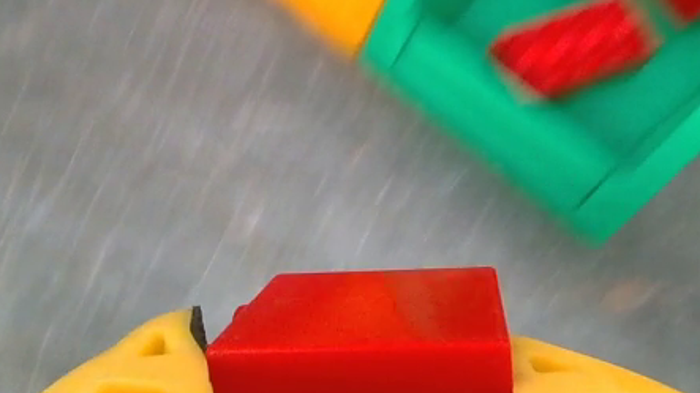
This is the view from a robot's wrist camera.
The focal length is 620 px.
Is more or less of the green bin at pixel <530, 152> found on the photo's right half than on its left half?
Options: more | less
more
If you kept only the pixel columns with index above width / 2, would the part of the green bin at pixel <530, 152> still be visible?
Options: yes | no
yes
